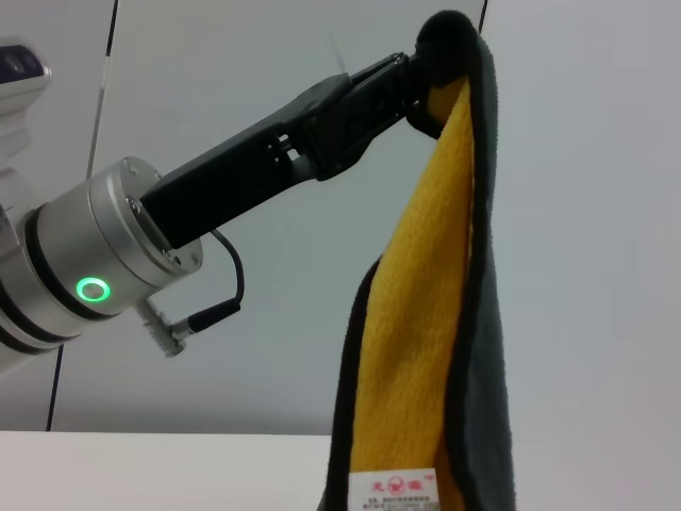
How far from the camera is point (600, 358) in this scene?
2.214ft

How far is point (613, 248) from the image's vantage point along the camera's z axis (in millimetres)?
671

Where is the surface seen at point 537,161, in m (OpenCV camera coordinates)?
(0.213, -0.107, 0.724)

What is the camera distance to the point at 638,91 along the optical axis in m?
0.66

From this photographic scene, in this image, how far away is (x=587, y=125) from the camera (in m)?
0.69

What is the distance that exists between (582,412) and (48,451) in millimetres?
542

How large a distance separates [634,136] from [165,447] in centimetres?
58.5

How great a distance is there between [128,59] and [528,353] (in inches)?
20.29

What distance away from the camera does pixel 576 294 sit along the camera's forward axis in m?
0.69

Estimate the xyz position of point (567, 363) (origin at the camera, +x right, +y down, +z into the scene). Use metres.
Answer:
(0.236, 0.114, 0.695)

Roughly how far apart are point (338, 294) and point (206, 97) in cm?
26.5

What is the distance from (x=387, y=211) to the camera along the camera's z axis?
75.9 cm

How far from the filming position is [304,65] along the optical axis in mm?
680

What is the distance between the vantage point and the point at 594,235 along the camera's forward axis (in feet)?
2.24
